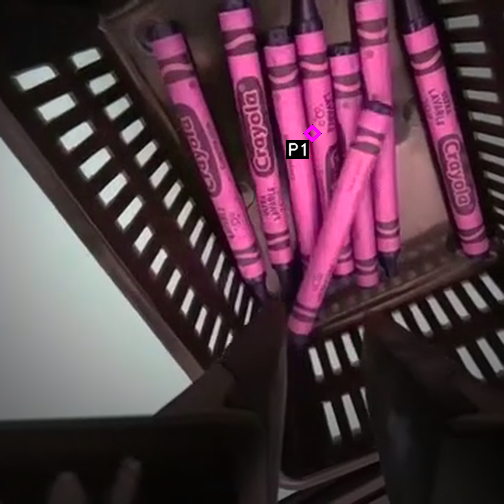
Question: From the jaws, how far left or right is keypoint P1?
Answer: Left by 0.2 centimeters.

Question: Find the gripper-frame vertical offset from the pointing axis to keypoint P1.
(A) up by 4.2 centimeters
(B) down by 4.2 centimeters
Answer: A

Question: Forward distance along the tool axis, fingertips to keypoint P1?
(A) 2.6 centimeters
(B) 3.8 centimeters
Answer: B

